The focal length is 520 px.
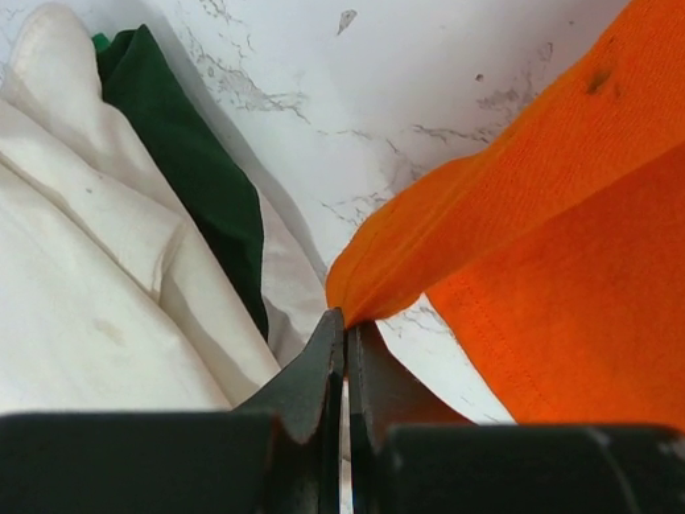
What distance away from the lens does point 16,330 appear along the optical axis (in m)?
0.26

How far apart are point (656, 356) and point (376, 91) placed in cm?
15.2

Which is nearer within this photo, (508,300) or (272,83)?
(508,300)

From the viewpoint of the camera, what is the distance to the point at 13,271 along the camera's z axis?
0.24 m

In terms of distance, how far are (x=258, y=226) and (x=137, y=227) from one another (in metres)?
0.05

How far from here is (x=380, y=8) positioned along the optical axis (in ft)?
0.69

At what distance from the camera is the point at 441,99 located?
20.9 centimetres

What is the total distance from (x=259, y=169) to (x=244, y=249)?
0.04m

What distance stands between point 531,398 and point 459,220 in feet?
0.36

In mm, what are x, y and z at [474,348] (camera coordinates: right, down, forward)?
(59, 41, 231)

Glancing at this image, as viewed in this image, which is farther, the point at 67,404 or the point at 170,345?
the point at 67,404

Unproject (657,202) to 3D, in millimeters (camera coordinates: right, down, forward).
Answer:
(108, -18, 173)

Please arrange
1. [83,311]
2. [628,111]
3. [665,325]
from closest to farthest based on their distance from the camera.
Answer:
[628,111] → [665,325] → [83,311]

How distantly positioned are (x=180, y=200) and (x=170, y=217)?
0.01 metres

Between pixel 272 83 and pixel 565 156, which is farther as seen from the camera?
pixel 272 83

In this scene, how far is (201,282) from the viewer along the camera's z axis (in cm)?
22.8

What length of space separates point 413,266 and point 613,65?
3.03 inches

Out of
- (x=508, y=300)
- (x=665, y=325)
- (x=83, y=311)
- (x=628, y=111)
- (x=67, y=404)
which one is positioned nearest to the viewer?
(x=628, y=111)

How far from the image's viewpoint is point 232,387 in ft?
0.75

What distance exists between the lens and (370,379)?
93mm

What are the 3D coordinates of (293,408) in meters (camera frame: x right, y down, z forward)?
(-0.008, 0.023, 0.080)

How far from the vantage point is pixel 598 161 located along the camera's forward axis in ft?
0.48

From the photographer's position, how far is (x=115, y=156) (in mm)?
219
